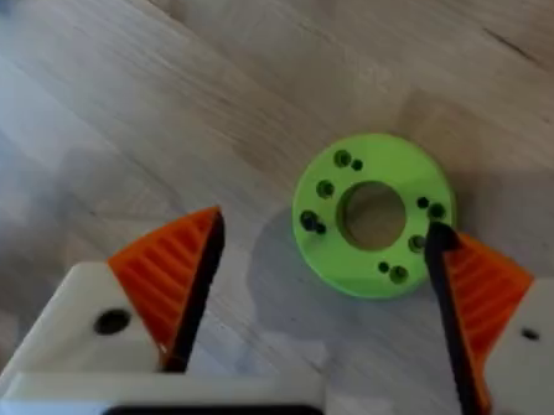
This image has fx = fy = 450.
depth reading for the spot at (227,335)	11.3 inches
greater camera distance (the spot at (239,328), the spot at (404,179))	the spot at (239,328)
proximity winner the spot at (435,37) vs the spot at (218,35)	the spot at (435,37)
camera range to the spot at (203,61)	11.4 inches
